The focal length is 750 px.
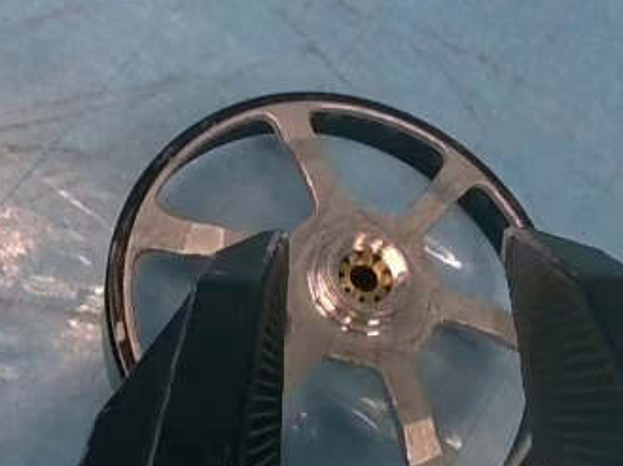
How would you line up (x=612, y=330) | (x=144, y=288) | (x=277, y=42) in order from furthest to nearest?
(x=277, y=42), (x=144, y=288), (x=612, y=330)

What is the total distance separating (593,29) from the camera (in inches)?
7.41

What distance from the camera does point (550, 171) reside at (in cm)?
17.4

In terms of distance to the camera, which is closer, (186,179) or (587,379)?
(587,379)

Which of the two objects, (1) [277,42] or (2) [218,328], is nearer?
(2) [218,328]

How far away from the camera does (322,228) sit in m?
0.123

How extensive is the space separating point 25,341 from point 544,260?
3.73 inches

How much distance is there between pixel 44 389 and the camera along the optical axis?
0.136 metres

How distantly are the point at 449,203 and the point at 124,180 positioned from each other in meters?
0.065

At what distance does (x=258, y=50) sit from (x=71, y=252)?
0.061m

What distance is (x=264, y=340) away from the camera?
0.077 m

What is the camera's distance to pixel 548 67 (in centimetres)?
18.2

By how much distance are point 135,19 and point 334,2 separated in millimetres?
47

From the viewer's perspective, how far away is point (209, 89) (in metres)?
0.161

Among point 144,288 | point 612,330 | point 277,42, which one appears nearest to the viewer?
point 612,330

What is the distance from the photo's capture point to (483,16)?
7.17 inches

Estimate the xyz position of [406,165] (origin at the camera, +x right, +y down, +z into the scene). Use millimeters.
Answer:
(19, -13, 148)

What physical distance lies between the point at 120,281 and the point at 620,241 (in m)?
0.116

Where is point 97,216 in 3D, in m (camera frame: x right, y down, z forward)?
(-0.042, -0.003, 0.148)

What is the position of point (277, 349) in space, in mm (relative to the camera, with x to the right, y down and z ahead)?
(-4, 13, 85)

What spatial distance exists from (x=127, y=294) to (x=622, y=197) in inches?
4.72

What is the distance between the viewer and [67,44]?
15.6 cm

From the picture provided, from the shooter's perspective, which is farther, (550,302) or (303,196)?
(303,196)
